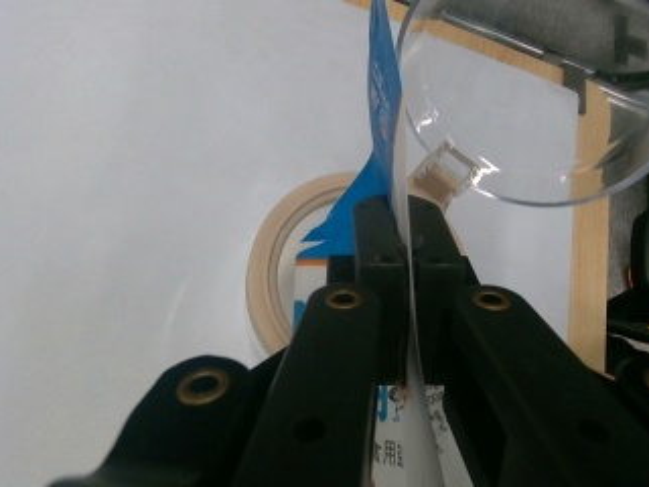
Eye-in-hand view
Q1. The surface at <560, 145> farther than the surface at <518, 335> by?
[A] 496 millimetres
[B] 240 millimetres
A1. B

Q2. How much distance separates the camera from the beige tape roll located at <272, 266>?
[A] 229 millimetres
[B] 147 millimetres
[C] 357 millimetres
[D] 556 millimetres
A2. B

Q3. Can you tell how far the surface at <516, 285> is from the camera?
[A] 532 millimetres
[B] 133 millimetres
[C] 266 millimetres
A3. C

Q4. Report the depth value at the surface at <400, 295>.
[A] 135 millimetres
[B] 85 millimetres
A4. B

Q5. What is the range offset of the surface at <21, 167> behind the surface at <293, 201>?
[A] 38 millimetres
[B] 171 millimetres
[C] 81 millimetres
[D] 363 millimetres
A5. C

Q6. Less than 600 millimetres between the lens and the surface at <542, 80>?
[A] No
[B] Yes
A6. B

